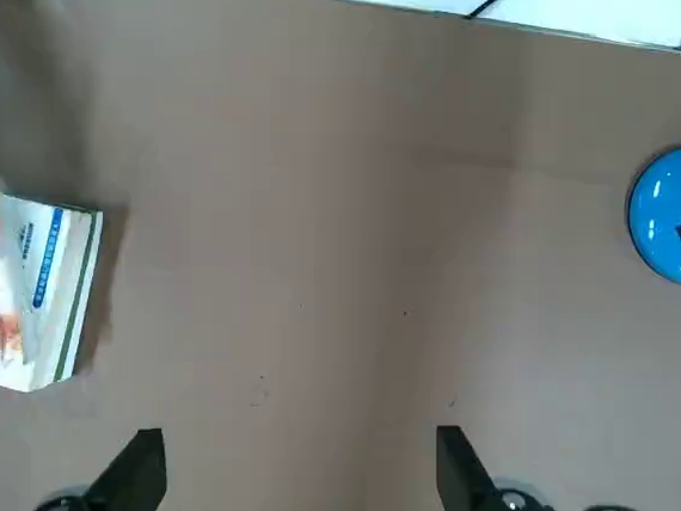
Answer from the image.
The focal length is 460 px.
Please report the distance between the lens and the spot at <34, 478>. In cm, please.
Answer:
44.4 centimeters
Estimate how far from the lens the spot at <392, 20> is. In cm, please.
Answer:
46.7 centimeters
Along the viewing direction, how far away is the spot at <416, 468>, in cm?
Answer:
44.9 centimeters
Any idea how far the spot at <505, 165> is from the spot at <141, 386>, in cm?
Answer:
42.2 centimeters
How far back from the lens is the spot at <551, 392>, in cm?
Answer:
45.3 centimeters
how far is it the spot at <392, 20> to the spot at <551, 392>
In cm, please.
Answer:
40.1 centimeters
